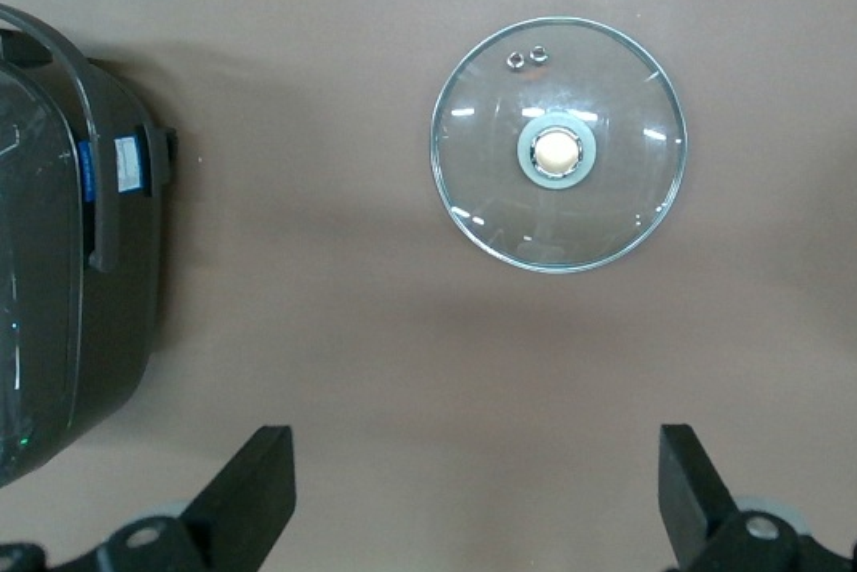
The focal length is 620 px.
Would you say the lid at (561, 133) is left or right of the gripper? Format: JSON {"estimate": "right"}
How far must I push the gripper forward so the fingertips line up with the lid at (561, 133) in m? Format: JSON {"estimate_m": 0.41}
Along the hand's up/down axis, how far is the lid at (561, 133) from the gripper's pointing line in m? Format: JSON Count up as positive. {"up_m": 0.09}
